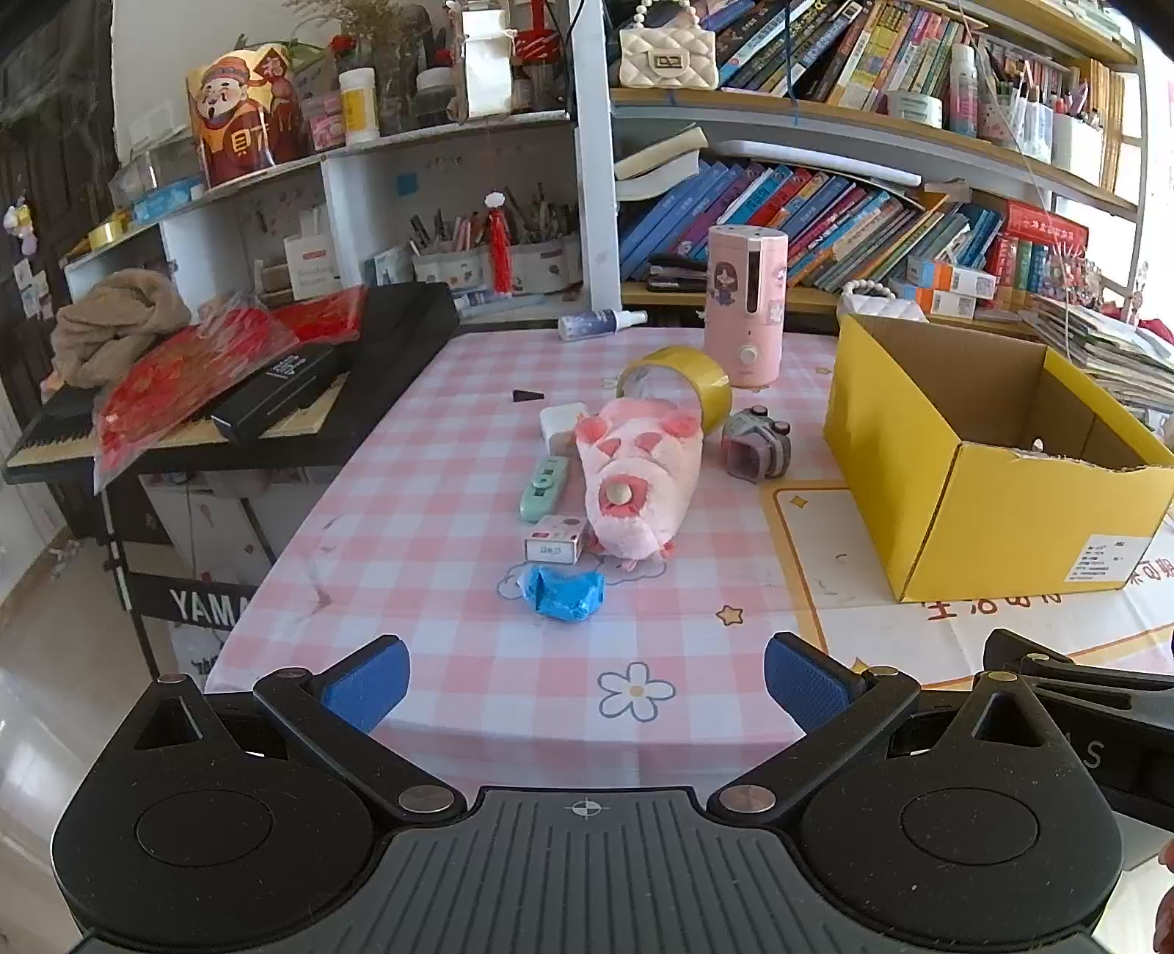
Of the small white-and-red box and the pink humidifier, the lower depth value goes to the small white-and-red box.
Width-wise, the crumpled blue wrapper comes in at 2.7 centimeters.
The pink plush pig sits 33.0 centimeters from the camera.
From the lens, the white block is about 46.1 centimeters away.
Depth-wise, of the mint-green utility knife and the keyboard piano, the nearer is the mint-green utility knife.
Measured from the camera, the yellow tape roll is 41.3 centimeters away.
